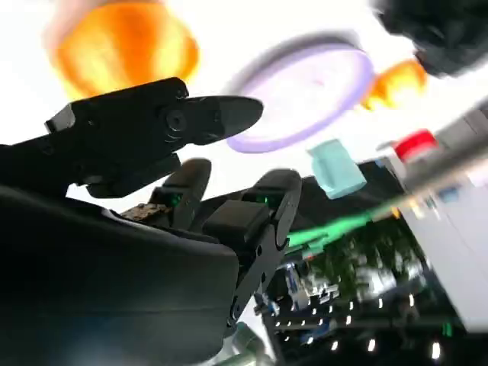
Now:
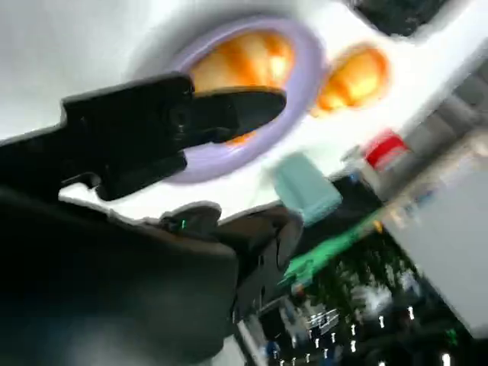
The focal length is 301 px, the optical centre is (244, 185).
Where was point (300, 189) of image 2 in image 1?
[331, 171]
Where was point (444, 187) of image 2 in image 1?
[471, 186]
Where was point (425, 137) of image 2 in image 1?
[462, 133]
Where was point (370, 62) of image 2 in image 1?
[413, 76]
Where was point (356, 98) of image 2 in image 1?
[396, 102]
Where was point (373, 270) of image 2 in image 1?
[382, 254]
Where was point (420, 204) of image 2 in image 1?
[442, 199]
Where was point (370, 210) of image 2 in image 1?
[389, 196]
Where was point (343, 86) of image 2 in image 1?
[386, 92]
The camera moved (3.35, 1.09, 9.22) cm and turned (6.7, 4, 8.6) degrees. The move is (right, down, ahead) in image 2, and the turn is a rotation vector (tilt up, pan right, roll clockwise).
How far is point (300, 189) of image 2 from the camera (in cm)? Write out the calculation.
Same point in image 1: (331, 171)
Lens distortion: small
Without the rotation = (331, 171) rotated by (-6.7, -4, -8.6) degrees = (308, 195)
Disparity in x = 308 - 300 = 8 px, too small to triangulate
Depth ≈ 46.8 cm
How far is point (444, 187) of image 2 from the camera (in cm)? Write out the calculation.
Same point in image 1: (471, 186)
Lens distortion: small
Without the rotation = (471, 186) rotated by (-6.7, -4, -8.6) degrees = (440, 189)
Disparity in x = 440 - 444 = -4 px, too small to triangulate
Depth ≈ 188.7 cm
